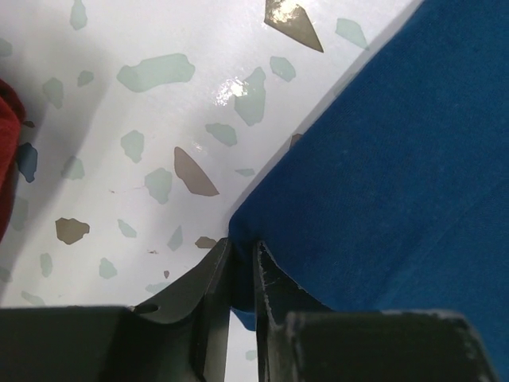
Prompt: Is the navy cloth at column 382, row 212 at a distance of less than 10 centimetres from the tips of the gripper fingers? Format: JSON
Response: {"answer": true}

